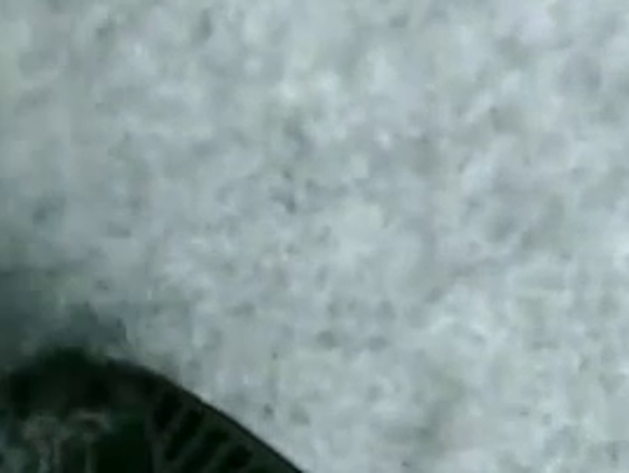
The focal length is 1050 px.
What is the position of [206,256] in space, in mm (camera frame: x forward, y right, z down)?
(113, -12, 2)

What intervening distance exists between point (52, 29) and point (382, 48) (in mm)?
35

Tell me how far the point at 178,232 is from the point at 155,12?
2.4 centimetres

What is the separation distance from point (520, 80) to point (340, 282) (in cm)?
2.8

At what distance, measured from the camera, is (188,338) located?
0.374 ft

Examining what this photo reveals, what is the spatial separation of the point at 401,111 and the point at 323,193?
0.039 ft

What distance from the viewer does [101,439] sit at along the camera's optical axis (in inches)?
4.21

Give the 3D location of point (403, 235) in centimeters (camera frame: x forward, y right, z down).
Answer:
(11.5, 0.9, 0.0)

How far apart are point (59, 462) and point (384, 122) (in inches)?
1.91

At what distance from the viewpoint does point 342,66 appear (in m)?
0.112

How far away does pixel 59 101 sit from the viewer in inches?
4.30

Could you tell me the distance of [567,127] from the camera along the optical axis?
11.5 centimetres

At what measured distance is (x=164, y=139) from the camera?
11.1 cm

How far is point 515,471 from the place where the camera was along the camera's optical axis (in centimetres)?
12.0

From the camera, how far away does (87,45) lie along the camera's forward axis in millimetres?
109

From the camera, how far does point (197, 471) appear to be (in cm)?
10.4

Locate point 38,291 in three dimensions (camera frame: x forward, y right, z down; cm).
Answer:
(11.2, -3.0, 0.6)
